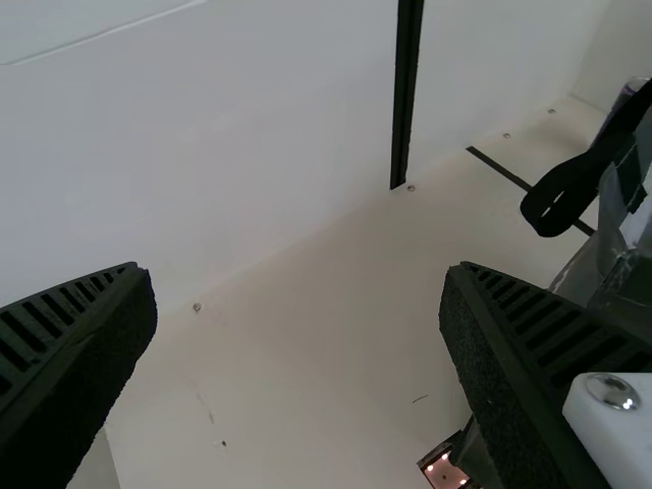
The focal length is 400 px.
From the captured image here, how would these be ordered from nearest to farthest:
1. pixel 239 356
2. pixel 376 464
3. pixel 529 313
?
pixel 529 313 < pixel 376 464 < pixel 239 356

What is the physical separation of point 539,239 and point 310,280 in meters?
0.384

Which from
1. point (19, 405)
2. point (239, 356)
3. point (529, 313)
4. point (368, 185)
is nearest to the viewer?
point (19, 405)

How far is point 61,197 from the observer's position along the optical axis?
42.2 centimetres

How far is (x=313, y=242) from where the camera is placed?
2.264 ft

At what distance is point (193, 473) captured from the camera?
488 mm

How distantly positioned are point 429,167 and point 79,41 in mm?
599

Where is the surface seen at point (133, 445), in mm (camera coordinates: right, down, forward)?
(-250, 270, 512)

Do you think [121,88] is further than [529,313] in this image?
Yes

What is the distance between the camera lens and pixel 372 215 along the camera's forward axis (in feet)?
2.355

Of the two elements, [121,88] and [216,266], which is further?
[216,266]

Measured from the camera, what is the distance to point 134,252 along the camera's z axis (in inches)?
20.22

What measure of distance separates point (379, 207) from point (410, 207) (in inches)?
2.17

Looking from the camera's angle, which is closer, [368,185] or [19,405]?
[19,405]

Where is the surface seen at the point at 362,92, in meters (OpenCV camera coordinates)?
(0.051, -0.206, 0.559)

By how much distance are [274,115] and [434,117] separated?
31.6 cm

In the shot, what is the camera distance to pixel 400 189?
748 millimetres

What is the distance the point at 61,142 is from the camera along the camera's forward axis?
0.389m

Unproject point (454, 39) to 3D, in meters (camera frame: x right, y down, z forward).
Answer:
(0.193, -0.299, 0.592)

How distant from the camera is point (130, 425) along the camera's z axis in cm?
52.8

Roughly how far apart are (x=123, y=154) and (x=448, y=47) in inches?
18.92

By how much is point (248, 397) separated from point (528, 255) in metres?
0.482

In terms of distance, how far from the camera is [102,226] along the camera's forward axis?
47.1 centimetres
